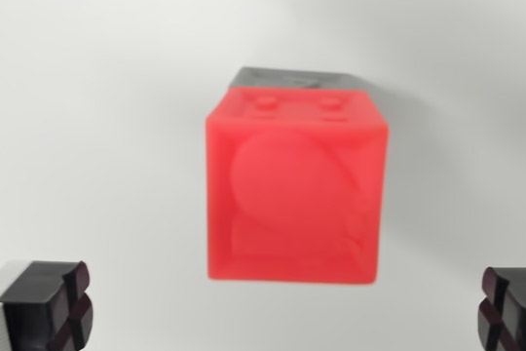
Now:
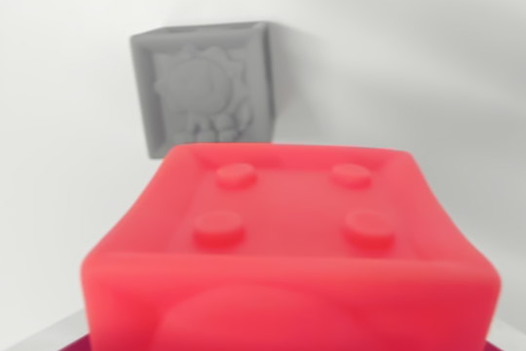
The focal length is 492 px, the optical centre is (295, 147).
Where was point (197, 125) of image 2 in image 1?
hidden
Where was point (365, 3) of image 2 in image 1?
[454, 70]
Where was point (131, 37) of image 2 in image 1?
[229, 86]
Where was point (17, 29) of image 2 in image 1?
[91, 48]
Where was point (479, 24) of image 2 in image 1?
out of view
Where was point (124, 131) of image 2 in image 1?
[184, 164]
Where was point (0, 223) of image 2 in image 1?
[38, 240]
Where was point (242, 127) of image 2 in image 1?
hidden
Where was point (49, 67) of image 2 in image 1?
[118, 90]
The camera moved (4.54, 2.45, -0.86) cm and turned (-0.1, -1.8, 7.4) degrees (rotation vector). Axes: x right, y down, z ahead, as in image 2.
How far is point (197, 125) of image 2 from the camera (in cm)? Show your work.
In image 1: hidden, so can't triangulate
Depth by eye ~ 21.9 cm
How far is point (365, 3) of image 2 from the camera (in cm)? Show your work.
In image 1: (454, 70)
Lens distortion: small
Corrected for the turn = (454, 70) rotated by (0.1, 1.8, -7.4) degrees = (460, 47)
Parallax in x = 460 - 365 = 95 px
Pixels from centre = 460 - 295 = 165 px
Depth = (focal length * move right - pixels from centre * move ahead) / parallax = (492 * 4.54 - 165 * (-0.86)) / 95 = (2233.68 - (-141.9)) / 95 = 2375.58 / 95 = 25.0 cm
